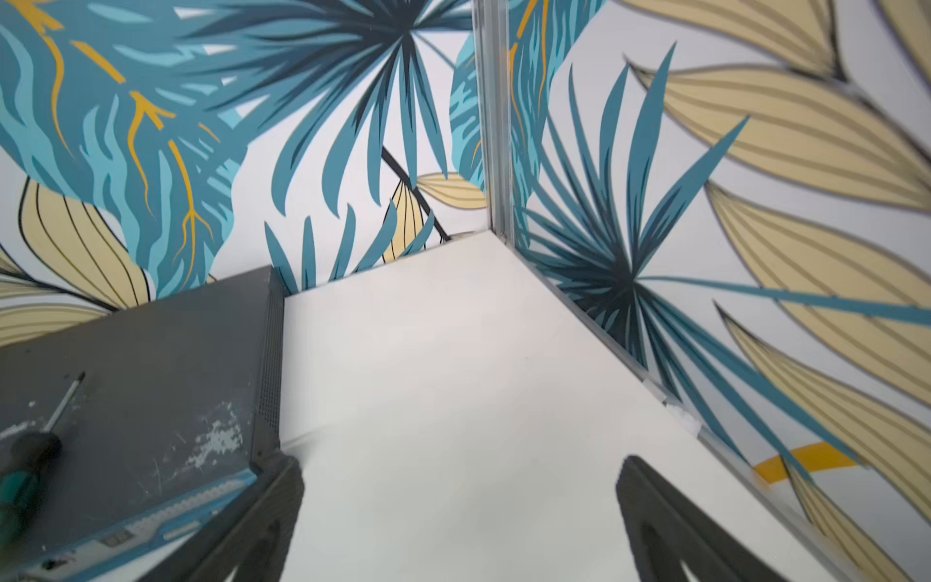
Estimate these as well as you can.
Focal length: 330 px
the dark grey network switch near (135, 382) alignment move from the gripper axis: 318 millimetres left, 134 millimetres down
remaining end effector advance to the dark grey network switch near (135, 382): 182 millimetres
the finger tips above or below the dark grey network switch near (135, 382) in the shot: below
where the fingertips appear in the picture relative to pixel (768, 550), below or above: above
